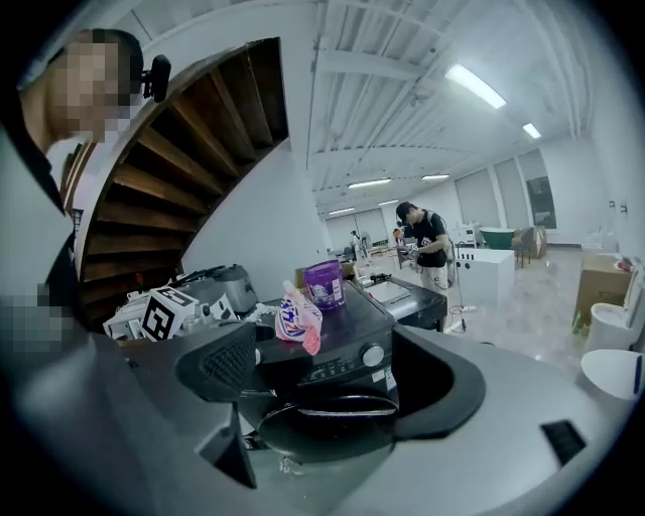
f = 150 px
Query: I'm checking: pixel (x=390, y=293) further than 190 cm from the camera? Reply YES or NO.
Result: NO.
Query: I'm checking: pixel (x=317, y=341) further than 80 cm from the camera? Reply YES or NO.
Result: NO.
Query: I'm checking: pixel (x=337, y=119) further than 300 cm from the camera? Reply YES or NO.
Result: NO.
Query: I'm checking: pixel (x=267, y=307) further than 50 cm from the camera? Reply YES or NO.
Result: YES.
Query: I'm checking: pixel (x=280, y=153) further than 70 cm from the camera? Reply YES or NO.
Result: YES.
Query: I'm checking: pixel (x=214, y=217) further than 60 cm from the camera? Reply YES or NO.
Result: YES.
